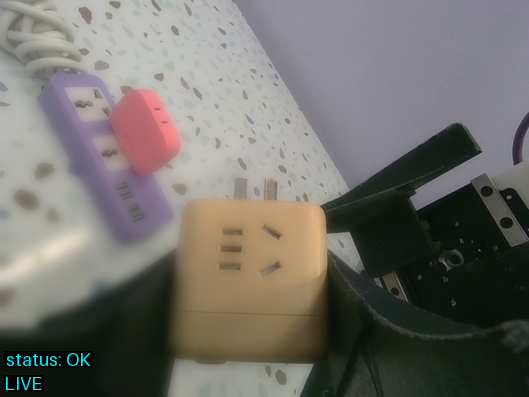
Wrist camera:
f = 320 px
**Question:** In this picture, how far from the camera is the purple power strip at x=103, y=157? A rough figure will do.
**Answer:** ~278 millimetres

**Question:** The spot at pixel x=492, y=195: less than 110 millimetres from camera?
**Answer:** no

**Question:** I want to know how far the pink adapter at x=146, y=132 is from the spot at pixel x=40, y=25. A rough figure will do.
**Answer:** ~133 millimetres

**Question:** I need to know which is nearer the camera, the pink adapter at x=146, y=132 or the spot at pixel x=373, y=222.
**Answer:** the spot at pixel x=373, y=222

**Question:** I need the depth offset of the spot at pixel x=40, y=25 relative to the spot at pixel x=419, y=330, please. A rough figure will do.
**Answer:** ~216 millimetres

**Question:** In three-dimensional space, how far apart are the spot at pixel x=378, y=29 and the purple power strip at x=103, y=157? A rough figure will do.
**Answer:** ~572 millimetres

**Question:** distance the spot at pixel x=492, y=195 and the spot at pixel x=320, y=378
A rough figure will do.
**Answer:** ~324 millimetres

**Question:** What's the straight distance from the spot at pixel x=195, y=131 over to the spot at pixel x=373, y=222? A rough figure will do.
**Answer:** ~286 millimetres

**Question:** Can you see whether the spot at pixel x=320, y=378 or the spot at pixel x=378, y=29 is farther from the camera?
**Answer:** the spot at pixel x=378, y=29

